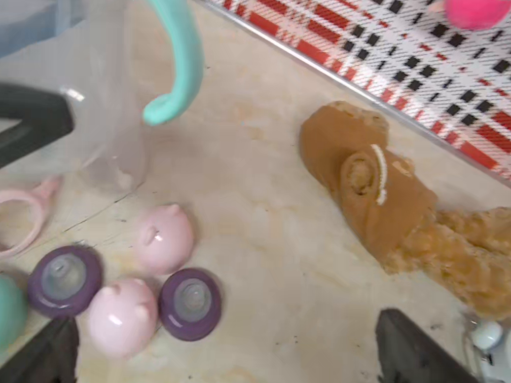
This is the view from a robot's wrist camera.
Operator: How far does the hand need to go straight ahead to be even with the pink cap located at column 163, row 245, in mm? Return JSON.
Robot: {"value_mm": 214}
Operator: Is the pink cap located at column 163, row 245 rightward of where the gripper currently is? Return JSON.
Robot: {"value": false}
